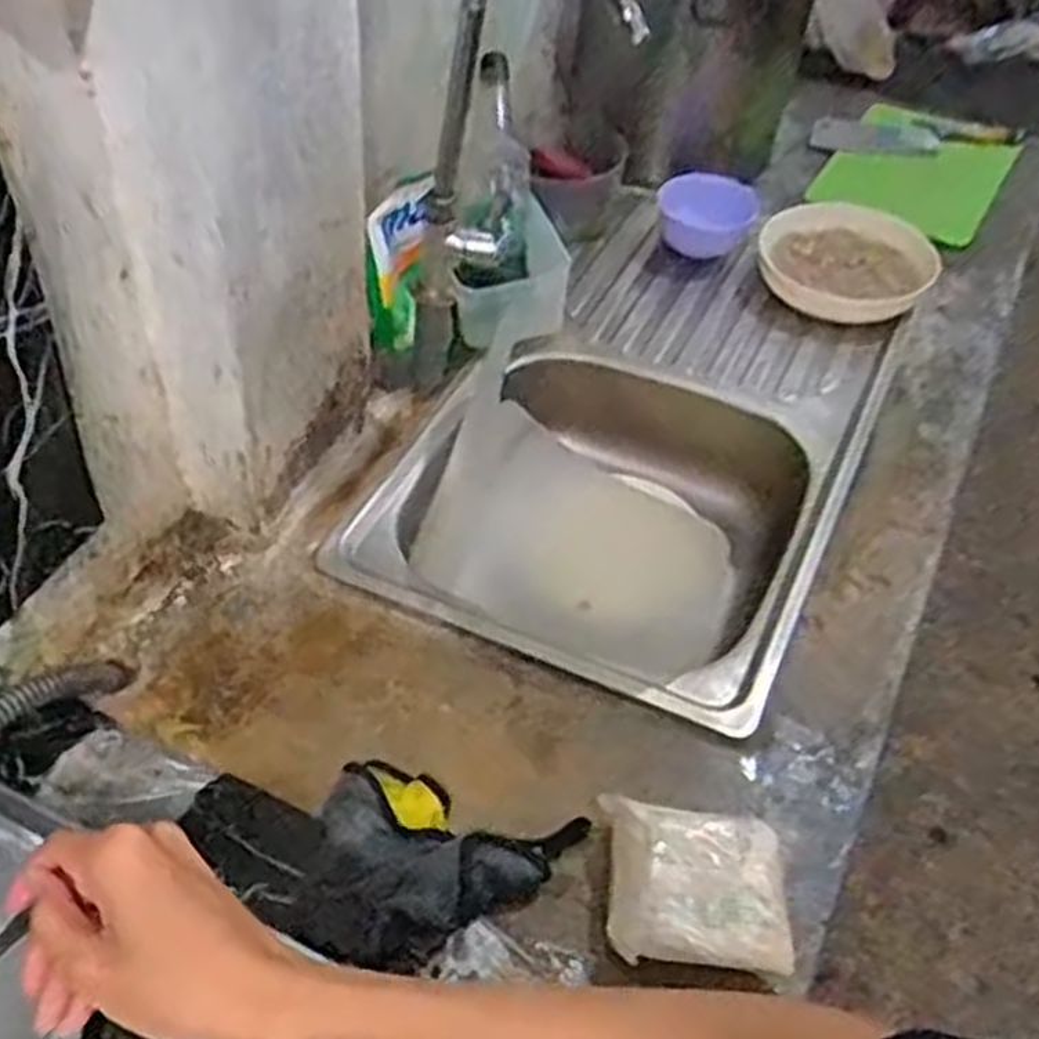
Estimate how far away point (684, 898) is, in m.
0.690
